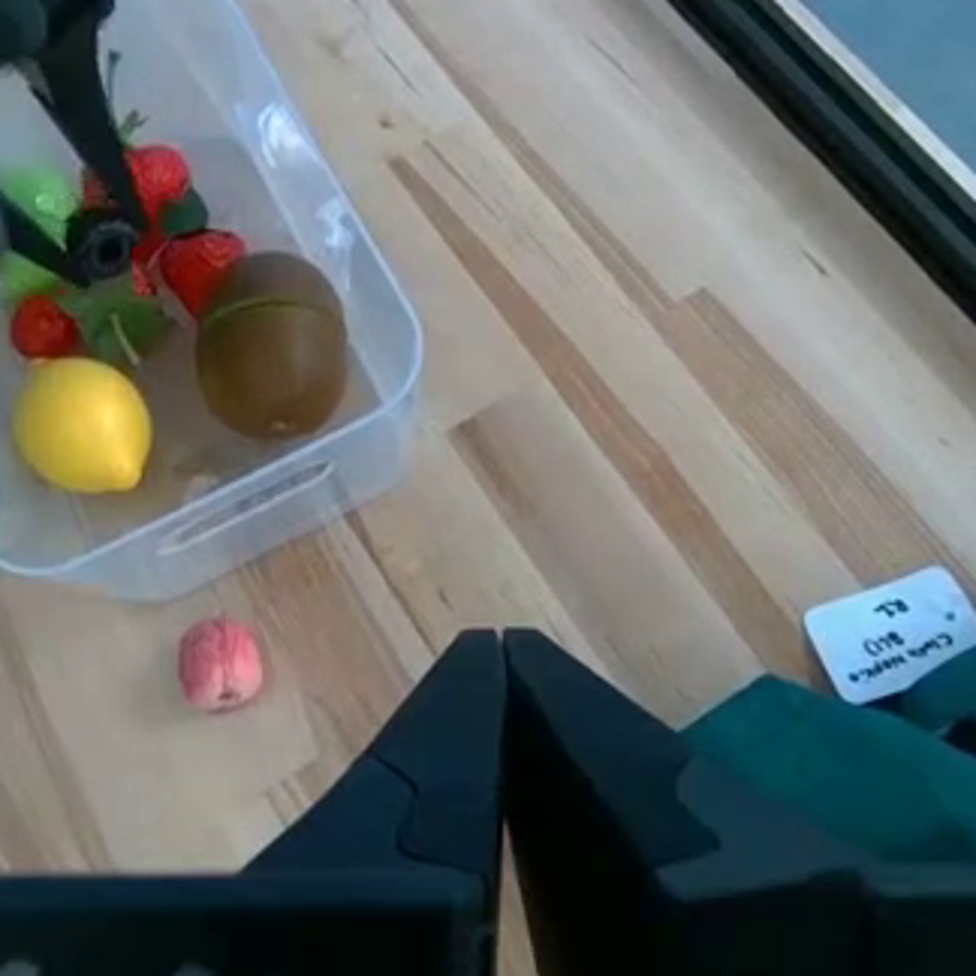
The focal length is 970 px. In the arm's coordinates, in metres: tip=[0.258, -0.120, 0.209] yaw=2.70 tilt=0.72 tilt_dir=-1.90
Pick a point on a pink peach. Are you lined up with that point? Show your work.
Pink peach: at (221, 667)
Where the gripper would land if lowered straight down: (497, 806)
Gap right in the picture ≈ -0.093 m
Gap up in the picture ≈ 0.044 m
Picture right, in the arm's axes = (cos(yaw), sin(yaw)) = (cos(2.70), sin(2.70)) = (-0.904, 0.427)
Picture up, in the arm's axes = (-sin(yaw), cos(yaw)) = (-0.427, -0.904)
Move = gap right · picture right + gap up · picture up = -0.093 · (-0.904, 0.427) + 0.044 · (-0.427, -0.904) = (0.065, -0.079) m
New position = tip + move = (0.258, -0.120) + (0.065, -0.079) = (0.323, -0.199) m
Length of the move = √(0.065² + (-0.079)²) = 0.102 m
Lined up (within 0.02 m)? 0.102 ≥ 0.02, so no
